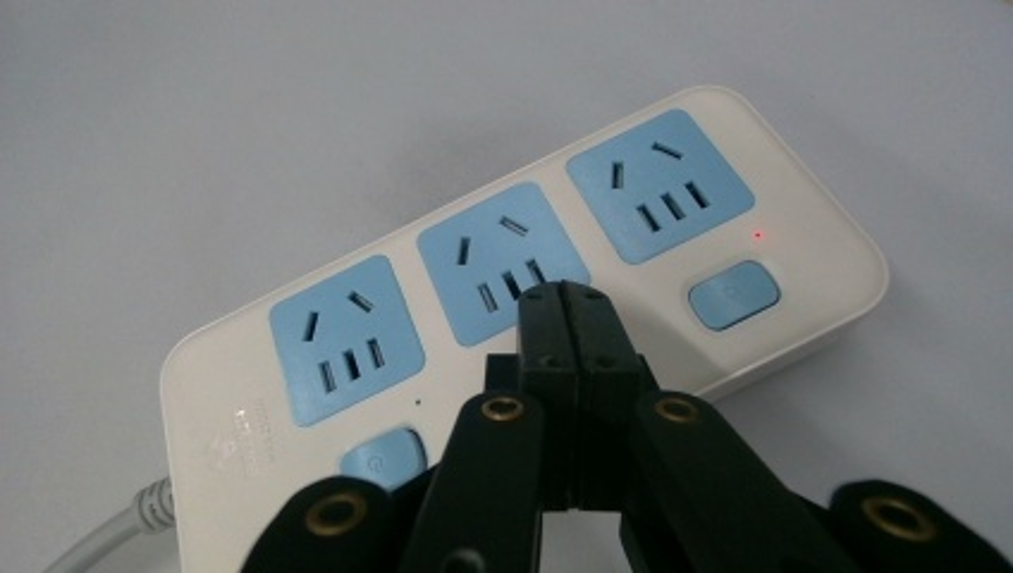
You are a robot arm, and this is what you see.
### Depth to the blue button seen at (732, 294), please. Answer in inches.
4.4 inches.

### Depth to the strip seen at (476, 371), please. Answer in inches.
4.5 inches.

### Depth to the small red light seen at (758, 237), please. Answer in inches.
4.6 inches.

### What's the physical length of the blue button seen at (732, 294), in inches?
0.7 inches.

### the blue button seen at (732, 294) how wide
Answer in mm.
11 millimetres.

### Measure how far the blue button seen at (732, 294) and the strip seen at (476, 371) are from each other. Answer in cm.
5.8 centimetres.

